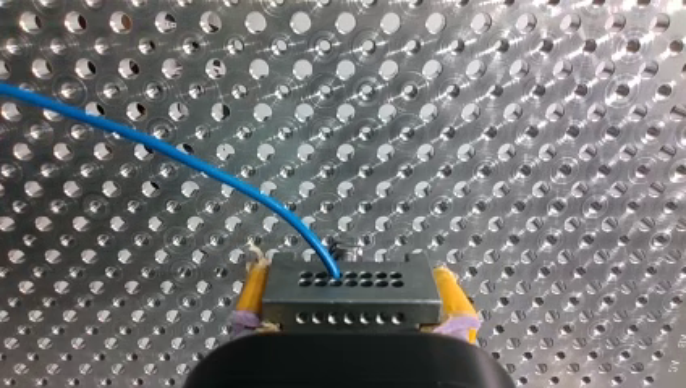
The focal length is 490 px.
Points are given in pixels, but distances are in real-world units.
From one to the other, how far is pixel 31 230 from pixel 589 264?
0.983 ft

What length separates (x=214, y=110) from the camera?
8.96 inches

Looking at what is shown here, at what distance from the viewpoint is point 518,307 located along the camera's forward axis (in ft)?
0.937

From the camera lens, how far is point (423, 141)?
23.9cm

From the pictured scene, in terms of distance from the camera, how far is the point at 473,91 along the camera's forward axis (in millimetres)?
229

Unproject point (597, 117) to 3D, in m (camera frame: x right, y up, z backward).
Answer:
(0.122, 0.044, -0.236)

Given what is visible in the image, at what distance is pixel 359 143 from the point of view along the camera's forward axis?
0.777ft

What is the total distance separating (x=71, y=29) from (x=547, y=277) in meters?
0.270

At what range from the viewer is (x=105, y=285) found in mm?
265

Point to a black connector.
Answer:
[351, 295]

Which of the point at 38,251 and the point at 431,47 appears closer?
the point at 431,47

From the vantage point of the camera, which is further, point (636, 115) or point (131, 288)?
point (131, 288)

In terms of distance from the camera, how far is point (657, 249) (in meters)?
0.270

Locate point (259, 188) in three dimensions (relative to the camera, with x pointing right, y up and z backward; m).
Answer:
(-0.043, 0.010, -0.247)

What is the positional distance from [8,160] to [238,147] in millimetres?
111

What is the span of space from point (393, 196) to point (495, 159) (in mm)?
54

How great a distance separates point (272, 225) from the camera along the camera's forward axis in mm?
256

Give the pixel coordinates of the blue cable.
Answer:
(204, 167)

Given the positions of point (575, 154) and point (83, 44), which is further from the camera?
point (575, 154)
